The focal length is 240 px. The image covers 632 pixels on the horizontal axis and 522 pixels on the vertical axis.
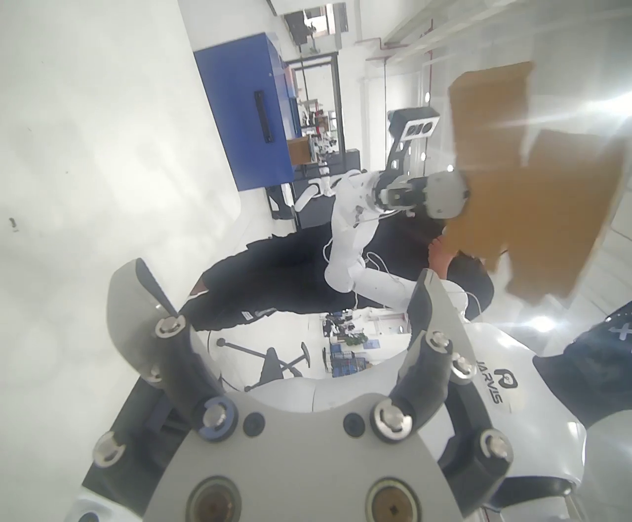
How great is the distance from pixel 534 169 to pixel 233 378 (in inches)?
82.14

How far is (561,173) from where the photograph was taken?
17.8 centimetres

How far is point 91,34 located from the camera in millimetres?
255

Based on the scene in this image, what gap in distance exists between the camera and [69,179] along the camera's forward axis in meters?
0.230

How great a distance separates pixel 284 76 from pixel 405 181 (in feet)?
3.267

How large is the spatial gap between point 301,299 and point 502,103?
2.653 ft

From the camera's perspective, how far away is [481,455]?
6.0 cm

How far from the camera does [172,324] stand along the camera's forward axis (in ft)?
0.265

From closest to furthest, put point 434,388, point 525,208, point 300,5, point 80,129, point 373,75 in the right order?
1. point 434,388
2. point 525,208
3. point 80,129
4. point 300,5
5. point 373,75

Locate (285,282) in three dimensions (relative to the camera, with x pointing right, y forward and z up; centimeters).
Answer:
(-8.3, 93.4, -8.6)

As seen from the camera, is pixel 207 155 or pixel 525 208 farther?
pixel 207 155

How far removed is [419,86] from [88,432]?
8568 mm

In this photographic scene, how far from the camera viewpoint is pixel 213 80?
0.645 m

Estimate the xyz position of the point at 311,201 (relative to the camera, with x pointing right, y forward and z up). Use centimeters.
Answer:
(8.0, 383.0, 96.2)

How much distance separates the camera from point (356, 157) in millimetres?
4172

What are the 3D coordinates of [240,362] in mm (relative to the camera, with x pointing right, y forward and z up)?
(-564, 1997, -860)

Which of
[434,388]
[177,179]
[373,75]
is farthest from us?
[373,75]

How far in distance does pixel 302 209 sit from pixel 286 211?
12.25 inches

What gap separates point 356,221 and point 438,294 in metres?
0.436

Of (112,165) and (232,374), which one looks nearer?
(112,165)

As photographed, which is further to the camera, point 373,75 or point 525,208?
point 373,75

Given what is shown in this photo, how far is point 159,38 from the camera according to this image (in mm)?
388

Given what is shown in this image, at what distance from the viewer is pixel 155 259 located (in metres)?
0.340
